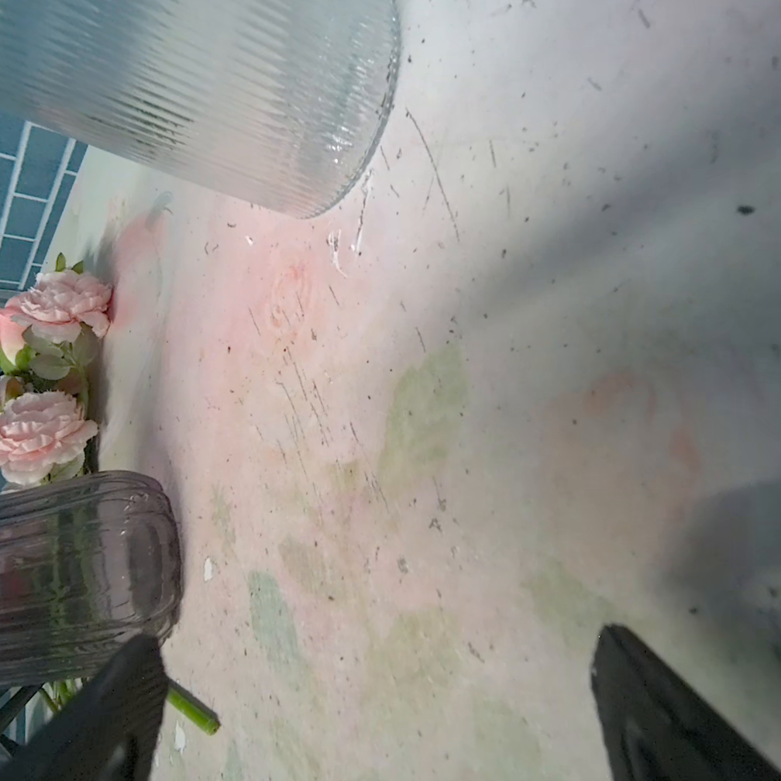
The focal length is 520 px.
(1) Where's the pink rose seen at column 41, row 431 relative to the claw, left or right?
Solution: Left, no doubt.
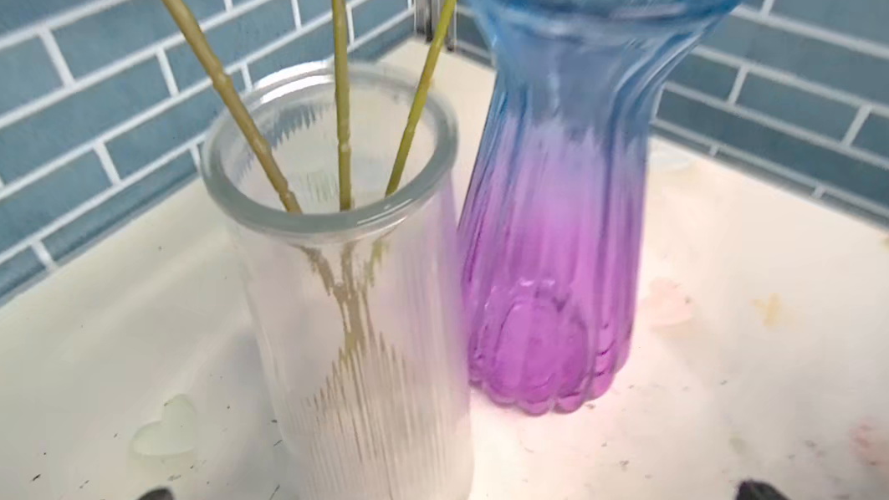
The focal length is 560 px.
(2) Where's the purple-blue vase relative to the claw, left or right?
Solution: Right, no doubt.
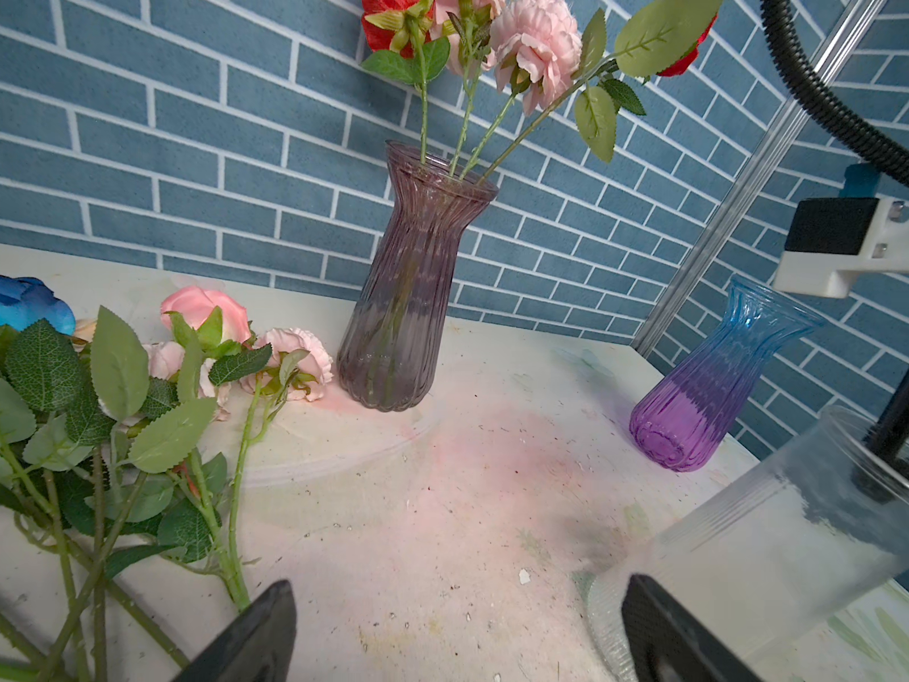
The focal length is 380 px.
(3) Where's the pink bloom seen at column 536, row 41 relative to the claw, left or right?
Solution: Right, no doubt.
